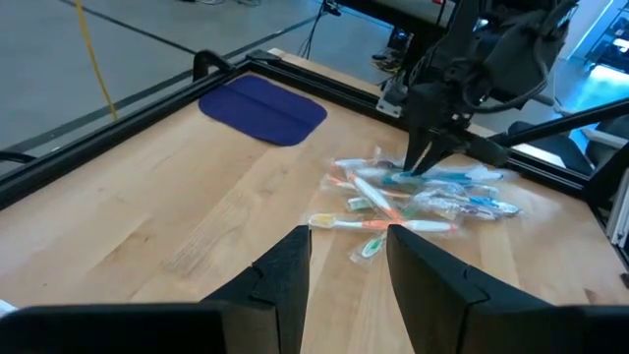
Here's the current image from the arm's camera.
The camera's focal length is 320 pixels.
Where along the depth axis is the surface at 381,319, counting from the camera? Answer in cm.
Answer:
30.9
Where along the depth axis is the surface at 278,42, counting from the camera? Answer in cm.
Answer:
332.8
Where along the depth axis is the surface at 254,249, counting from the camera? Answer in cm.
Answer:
33.5
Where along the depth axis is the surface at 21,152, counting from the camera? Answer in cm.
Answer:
142.0
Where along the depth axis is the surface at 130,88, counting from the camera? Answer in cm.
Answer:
207.1
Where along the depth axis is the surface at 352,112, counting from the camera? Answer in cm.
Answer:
63.9
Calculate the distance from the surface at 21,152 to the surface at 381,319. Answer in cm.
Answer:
180.4
